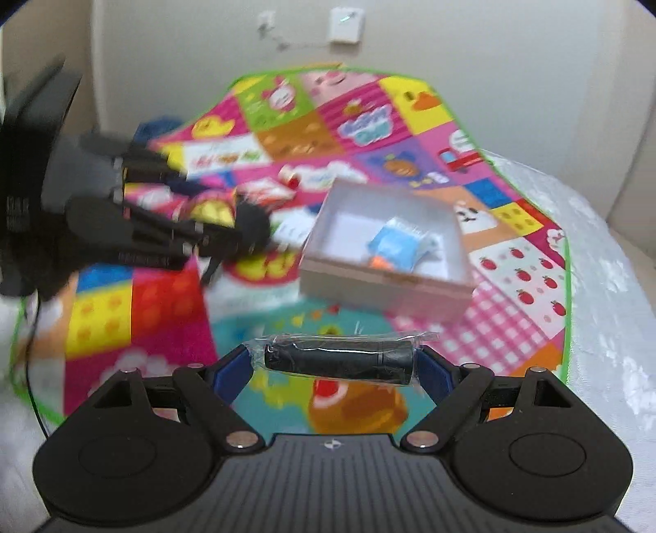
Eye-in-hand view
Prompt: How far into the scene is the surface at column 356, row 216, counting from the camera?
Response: 49.8 centimeters

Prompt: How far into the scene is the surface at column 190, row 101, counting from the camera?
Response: 144.3 centimeters

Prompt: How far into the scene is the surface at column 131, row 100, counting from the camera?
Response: 152.7 centimeters

